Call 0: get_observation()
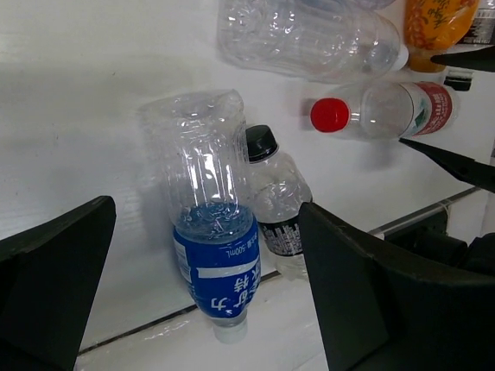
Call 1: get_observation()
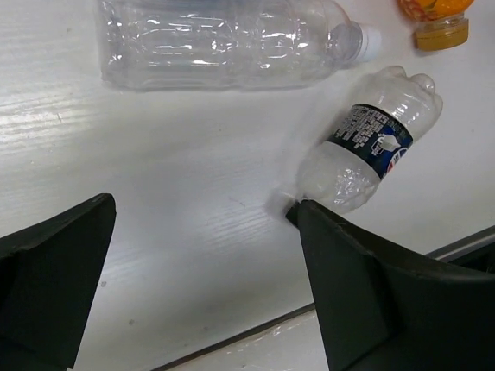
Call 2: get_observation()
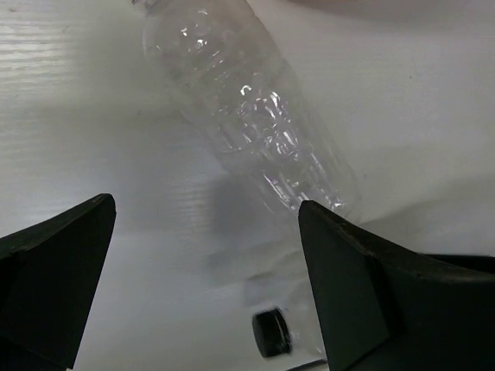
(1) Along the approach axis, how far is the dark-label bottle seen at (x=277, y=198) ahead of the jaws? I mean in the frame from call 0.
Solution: 7.1 cm.
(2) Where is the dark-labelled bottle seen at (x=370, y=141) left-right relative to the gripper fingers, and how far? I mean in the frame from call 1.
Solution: Right by 12.1 cm.
